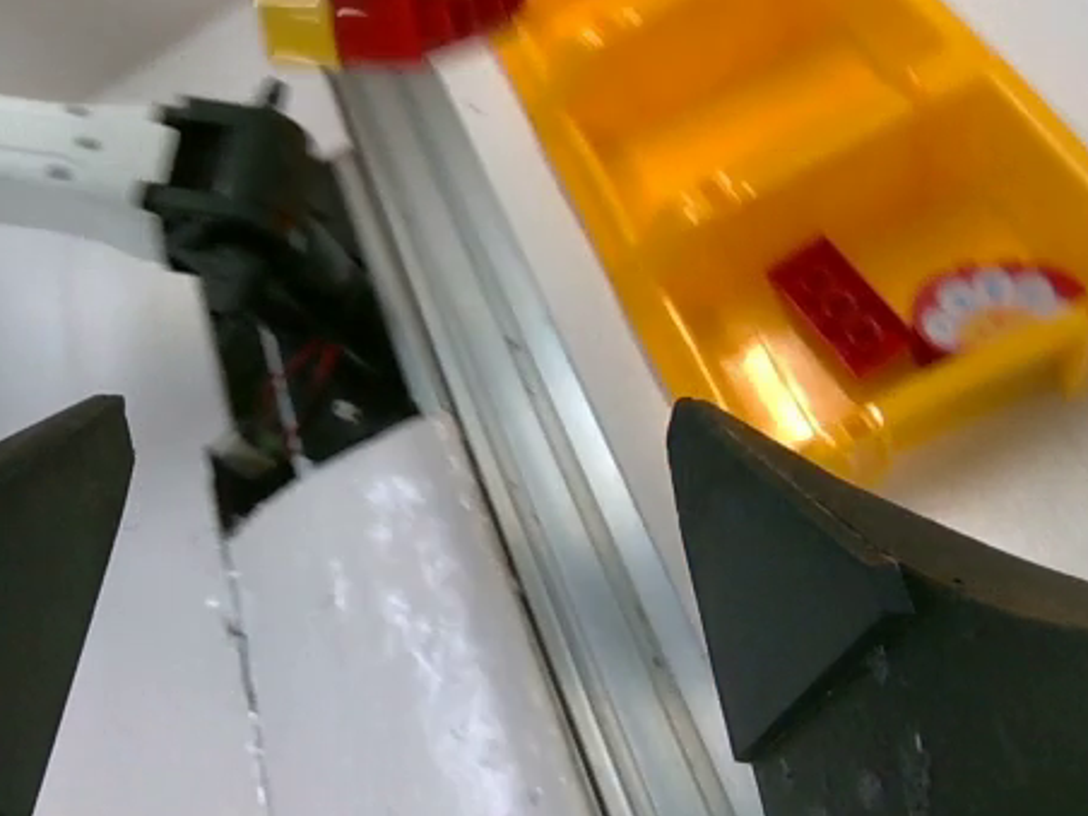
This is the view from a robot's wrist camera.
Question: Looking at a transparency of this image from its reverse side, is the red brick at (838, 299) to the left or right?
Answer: left

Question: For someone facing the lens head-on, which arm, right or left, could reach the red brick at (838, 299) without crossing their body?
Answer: left

